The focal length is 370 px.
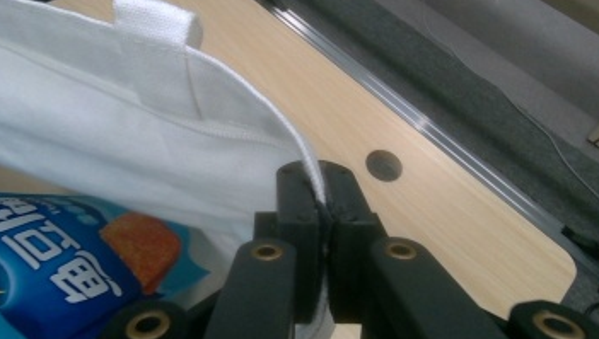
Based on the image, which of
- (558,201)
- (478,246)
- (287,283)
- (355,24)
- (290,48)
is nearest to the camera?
(287,283)

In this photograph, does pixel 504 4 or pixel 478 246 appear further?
pixel 504 4

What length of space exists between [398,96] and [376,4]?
54.5 cm

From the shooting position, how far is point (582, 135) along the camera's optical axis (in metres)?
1.373

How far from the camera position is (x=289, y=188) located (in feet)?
0.306

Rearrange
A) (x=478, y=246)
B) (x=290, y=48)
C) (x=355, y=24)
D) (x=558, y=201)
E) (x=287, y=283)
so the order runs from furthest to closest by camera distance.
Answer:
(x=355, y=24) > (x=558, y=201) > (x=290, y=48) > (x=478, y=246) > (x=287, y=283)

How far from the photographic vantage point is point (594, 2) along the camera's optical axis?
108.6 cm

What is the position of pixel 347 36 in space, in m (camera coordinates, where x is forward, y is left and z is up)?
(1.602, -0.203, 0.572)

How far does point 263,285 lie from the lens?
0.202ft

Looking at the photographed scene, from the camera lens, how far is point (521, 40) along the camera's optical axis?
5.292ft

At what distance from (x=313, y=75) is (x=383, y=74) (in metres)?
1.048

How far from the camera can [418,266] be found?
0.221 ft

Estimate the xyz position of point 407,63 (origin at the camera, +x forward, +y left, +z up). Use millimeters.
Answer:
(1569, -445, 441)

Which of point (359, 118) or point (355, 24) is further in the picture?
point (355, 24)

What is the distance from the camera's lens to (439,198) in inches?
19.06

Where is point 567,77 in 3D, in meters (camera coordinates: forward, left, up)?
(1.509, -1.045, 0.361)

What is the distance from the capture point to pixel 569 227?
4.275 ft

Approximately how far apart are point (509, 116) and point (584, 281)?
61.7 centimetres

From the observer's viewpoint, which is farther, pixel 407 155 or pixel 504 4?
pixel 504 4

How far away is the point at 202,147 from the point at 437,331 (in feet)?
0.434

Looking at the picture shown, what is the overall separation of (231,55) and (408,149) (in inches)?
11.58

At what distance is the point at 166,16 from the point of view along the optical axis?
0.125 meters
